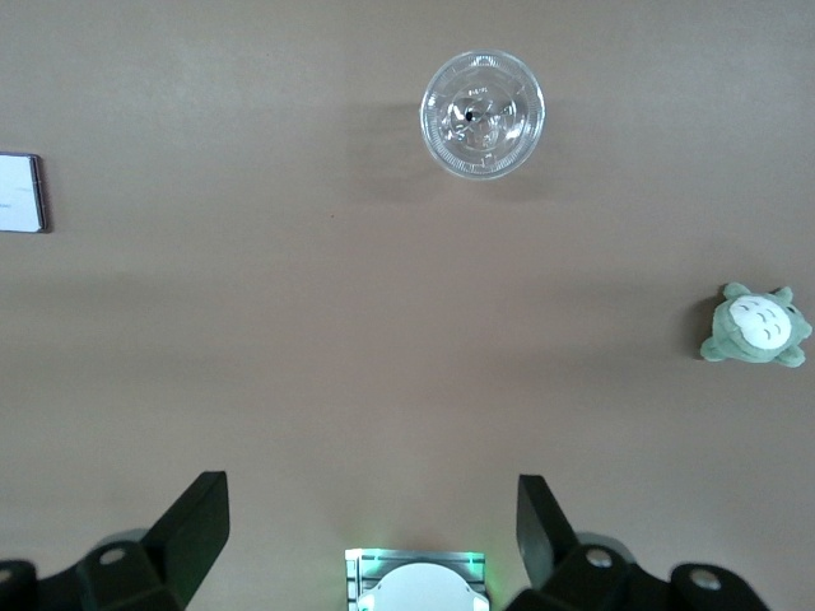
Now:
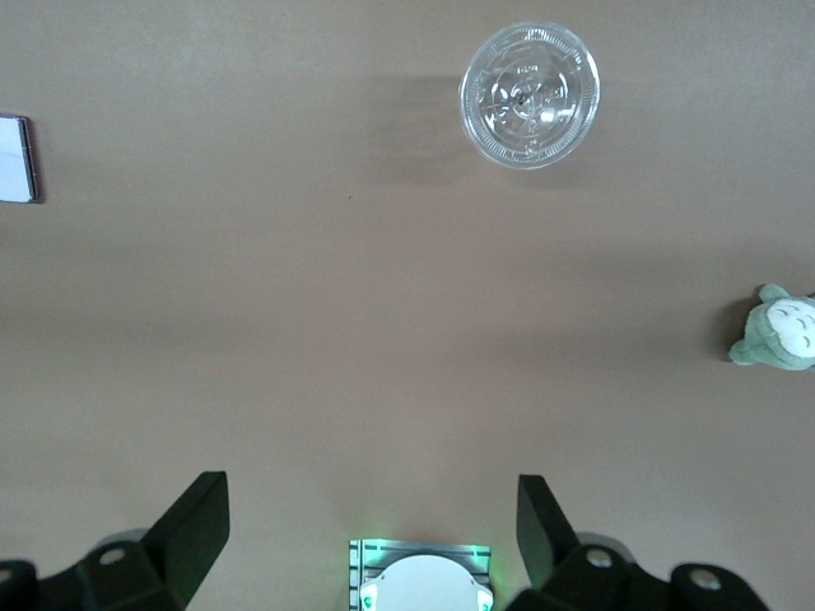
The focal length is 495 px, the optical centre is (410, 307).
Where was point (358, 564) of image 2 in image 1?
[355, 575]
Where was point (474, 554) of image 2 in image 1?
[469, 561]
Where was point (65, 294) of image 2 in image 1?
[71, 317]
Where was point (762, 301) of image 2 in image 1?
[726, 298]
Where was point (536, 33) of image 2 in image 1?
[484, 59]
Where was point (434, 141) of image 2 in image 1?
[408, 162]
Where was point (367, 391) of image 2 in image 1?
[356, 400]
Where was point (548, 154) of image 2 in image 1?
[502, 165]
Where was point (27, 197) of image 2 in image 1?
[36, 228]
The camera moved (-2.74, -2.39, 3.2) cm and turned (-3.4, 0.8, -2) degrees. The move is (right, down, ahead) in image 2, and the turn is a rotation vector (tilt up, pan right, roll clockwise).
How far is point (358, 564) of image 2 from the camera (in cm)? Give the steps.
Match in image 1: (355, 575)
Lens distortion: small
Without the rotation = (355, 575) rotated by (3.4, -0.8, 2) degrees = (341, 536)
Shift in y = 536 - 564 = -28 px
Pixels from centre = 536 - 307 = 229 px
Depth = (focal length * move down - pixels from centre * move ahead) / shift = (495 * (-2.39) - 229 * 3.2) / (-28) = (-1183.05 - 732.8) / (-28) = -1915.85 / (-28) = 68.4 cm
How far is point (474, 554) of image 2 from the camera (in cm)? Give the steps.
Match in image 1: (469, 561)
Lens distortion: small
Without the rotation = (469, 561) rotated by (3.4, -0.8, 2) degrees = (452, 526)
Shift in y = 526 - 554 = -28 px
Pixels from centre = 526 - 307 = 219 px
Depth = (focal length * move down - pixels from centre * move ahead) / shift = (495 * (-2.39) - 219 * 3.2) / (-28) = (-1183.05 - 700.8) / (-28) = -1883.85 / (-28) = 67.3 cm
